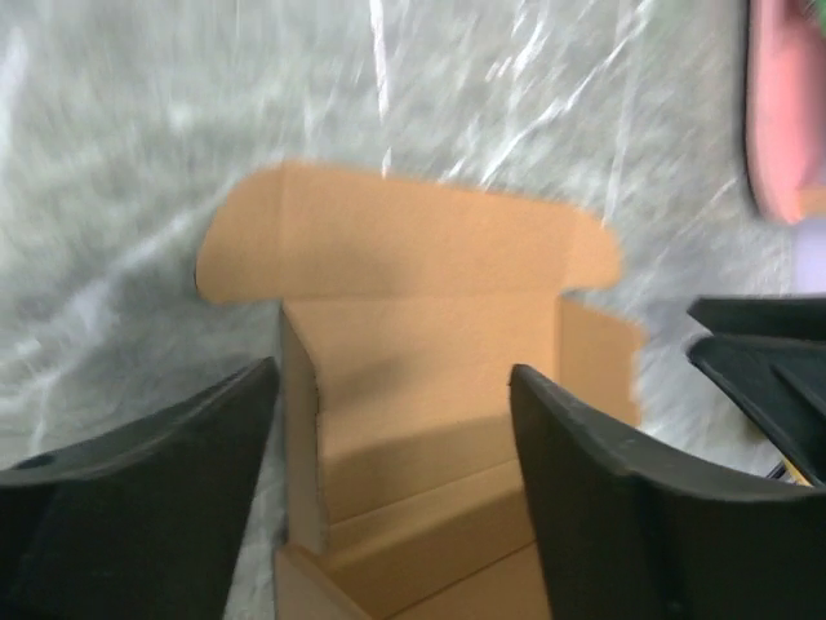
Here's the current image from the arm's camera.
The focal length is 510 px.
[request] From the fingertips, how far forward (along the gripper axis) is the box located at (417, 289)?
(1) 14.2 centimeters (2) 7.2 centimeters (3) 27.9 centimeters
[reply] 2
